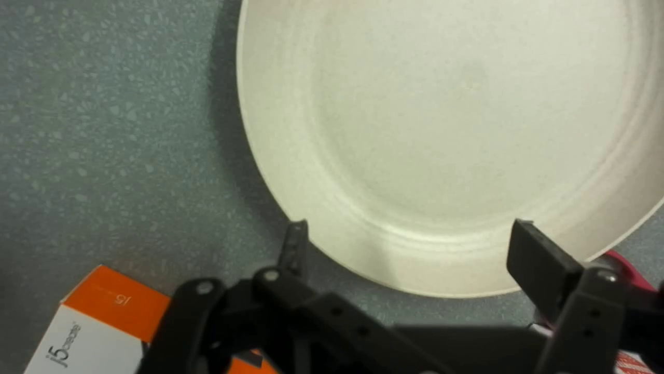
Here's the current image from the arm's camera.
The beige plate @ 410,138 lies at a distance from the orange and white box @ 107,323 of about 200 mm.
